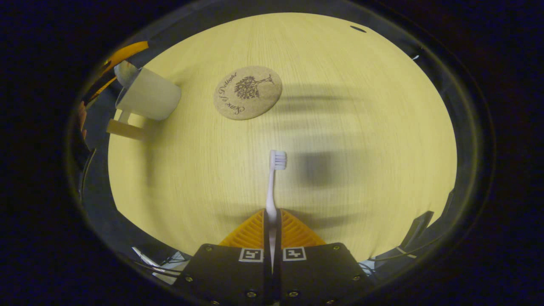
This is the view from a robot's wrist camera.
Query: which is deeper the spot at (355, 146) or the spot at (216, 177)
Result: spot at (216, 177)
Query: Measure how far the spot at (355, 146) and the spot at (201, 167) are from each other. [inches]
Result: 7.5
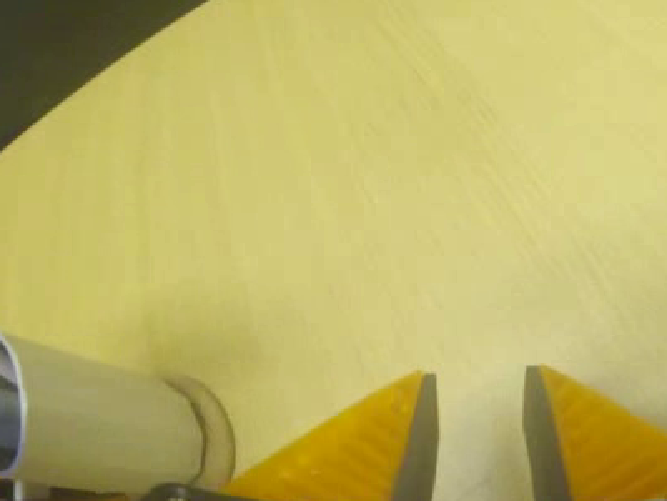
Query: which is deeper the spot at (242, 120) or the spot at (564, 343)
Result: spot at (242, 120)
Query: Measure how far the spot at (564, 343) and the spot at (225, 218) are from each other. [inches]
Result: 8.6
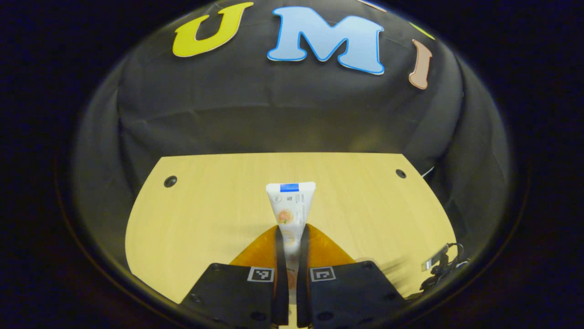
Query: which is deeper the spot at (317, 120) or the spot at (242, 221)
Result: spot at (317, 120)
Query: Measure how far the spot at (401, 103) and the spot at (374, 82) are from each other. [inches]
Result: 6.5
